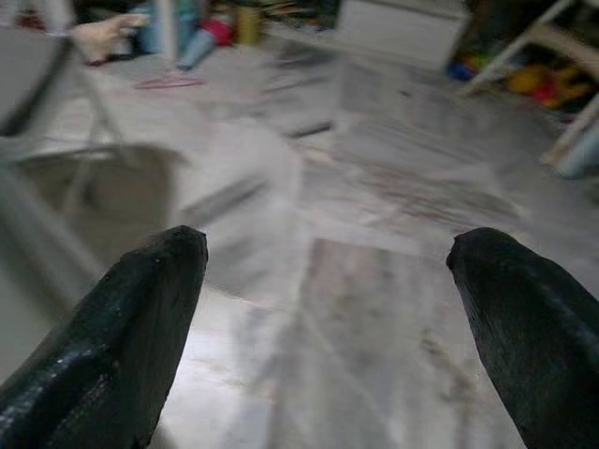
- Camera-to-surface at (283, 202) range?
A: 163.0 in
B: 84.6 in
C: 43.9 in
- C: 43.9 in
- Camera-to-surface at (531, 389) range?
A: 1.5 in
B: 2.8 in
C: 0.8 in
- B: 2.8 in
- Camera-to-surface at (393, 362) range?
A: 33.8 in
B: 17.5 in
- A: 33.8 in
- Camera-to-surface at (351, 295) range?
A: 37.3 in
B: 15.1 in
C: 23.7 in
- A: 37.3 in
- Camera-to-surface at (213, 430) range?
A: 27.9 in
B: 13.1 in
C: 40.7 in
D: 19.1 in
- A: 27.9 in
- Camera-to-surface at (62, 41) range?
A: 31.8 in
B: 65.9 in
- A: 31.8 in
- Depth estimate for the surface at (25, 38), please.
A: 54.1 in
B: 30.9 in
- B: 30.9 in
- Please estimate how far the surface at (283, 202) lies from the surface at (531, 389).
A: 41.4 in
B: 22.6 in
C: 139.0 in
D: 75.9 in
- A: 41.4 in
